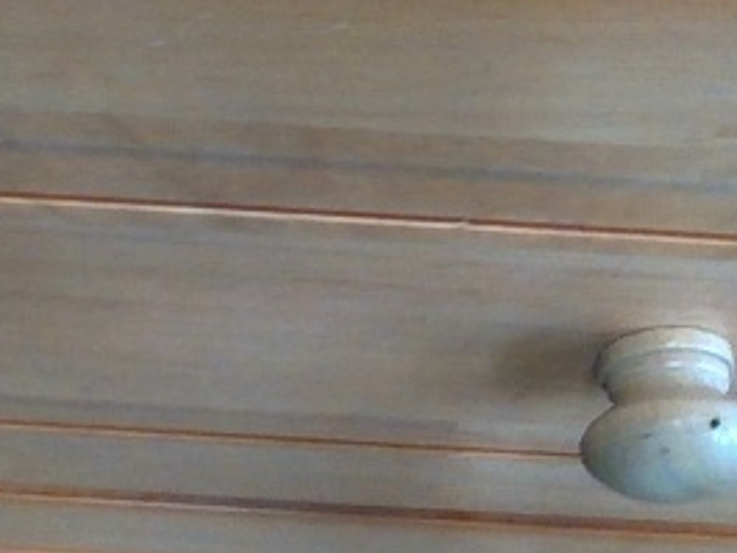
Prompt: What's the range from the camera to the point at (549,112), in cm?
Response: The depth is 11.1 cm.

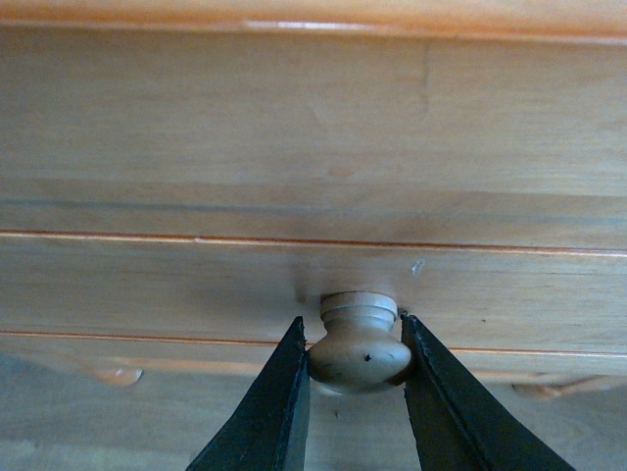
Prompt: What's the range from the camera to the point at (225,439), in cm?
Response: The depth is 6.2 cm.

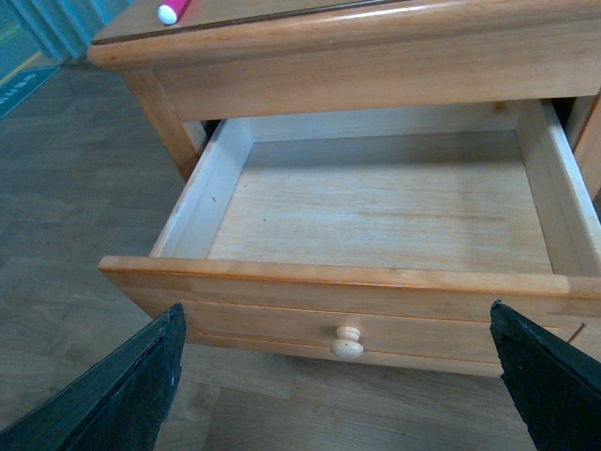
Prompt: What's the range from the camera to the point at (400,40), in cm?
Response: The depth is 28.0 cm.

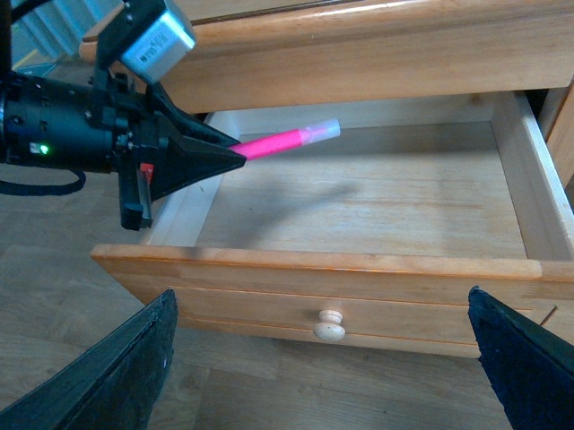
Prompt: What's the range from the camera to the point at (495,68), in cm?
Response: The depth is 28.5 cm.

